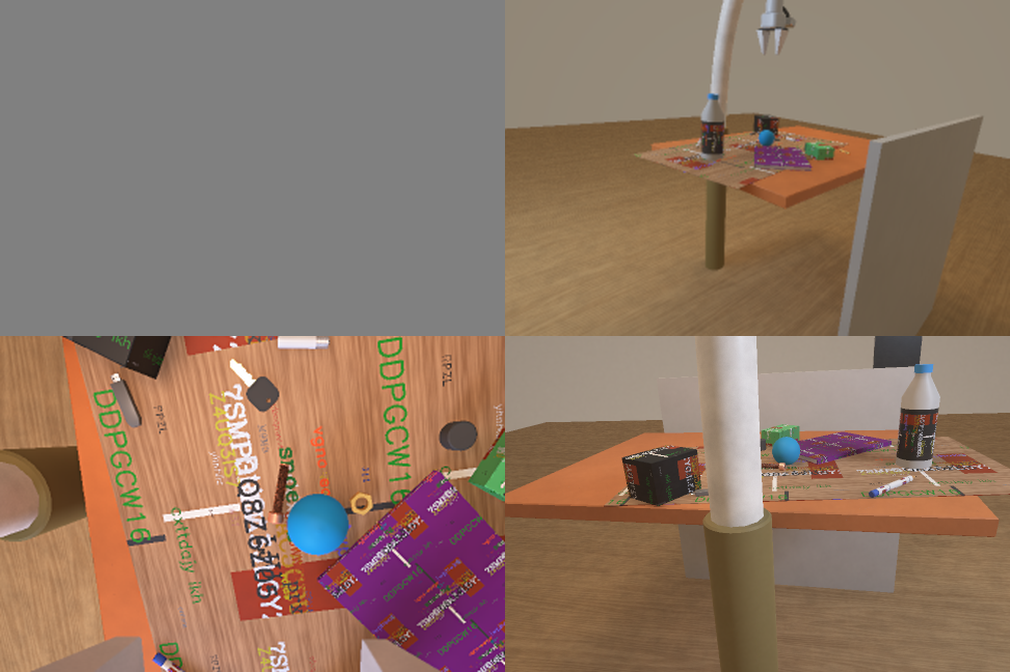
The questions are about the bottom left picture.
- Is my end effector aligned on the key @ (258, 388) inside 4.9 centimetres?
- No.
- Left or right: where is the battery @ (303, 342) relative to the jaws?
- Right.
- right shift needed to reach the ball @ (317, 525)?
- Yes.
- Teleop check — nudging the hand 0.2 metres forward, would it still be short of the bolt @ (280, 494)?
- Yes.
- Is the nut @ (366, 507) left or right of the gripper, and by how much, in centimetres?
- 8.3 centimetres right.
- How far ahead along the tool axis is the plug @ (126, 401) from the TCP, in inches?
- 11.8 inches.
